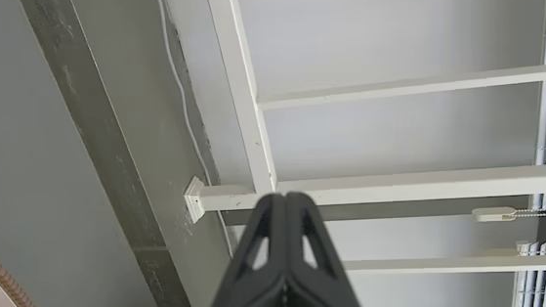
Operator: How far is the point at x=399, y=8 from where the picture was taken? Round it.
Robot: 96 centimetres
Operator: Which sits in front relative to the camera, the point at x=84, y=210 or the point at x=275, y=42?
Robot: The point at x=84, y=210
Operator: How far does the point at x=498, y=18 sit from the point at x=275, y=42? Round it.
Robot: 44 centimetres
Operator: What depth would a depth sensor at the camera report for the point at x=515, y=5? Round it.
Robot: 92 centimetres
